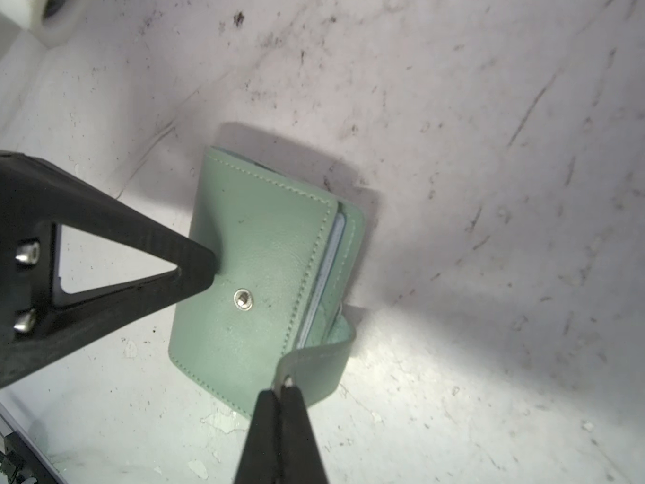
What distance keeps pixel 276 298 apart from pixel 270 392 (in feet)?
0.143

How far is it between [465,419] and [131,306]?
0.415 ft

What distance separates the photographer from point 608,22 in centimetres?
9.3

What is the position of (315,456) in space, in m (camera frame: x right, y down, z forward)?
(-0.002, 0.043, 0.071)

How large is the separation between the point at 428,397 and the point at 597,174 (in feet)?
0.280

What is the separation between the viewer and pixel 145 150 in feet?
0.569

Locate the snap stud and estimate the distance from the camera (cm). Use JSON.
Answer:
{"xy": [243, 300], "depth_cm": 13.5}

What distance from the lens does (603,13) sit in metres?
0.093

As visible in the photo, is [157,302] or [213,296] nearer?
[157,302]

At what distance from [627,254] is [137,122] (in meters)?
0.216

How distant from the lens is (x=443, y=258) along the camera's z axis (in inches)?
4.65

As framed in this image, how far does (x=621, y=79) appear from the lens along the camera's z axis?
0.094 metres

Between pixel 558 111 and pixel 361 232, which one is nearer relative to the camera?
pixel 558 111

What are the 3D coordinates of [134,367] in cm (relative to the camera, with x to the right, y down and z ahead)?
(-13.2, 8.2, 21.0)

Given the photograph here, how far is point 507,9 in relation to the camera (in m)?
0.100

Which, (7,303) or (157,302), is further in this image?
(157,302)

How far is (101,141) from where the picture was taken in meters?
0.190

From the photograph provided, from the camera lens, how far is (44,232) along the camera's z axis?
9.1cm
